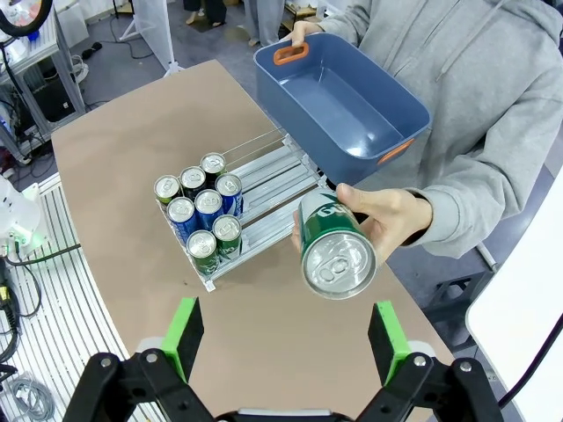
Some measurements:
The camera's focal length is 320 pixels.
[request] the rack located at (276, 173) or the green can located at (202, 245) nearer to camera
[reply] The green can, it seems.
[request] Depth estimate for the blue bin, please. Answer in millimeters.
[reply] Looks like 572 millimetres.
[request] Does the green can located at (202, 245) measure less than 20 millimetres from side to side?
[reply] no
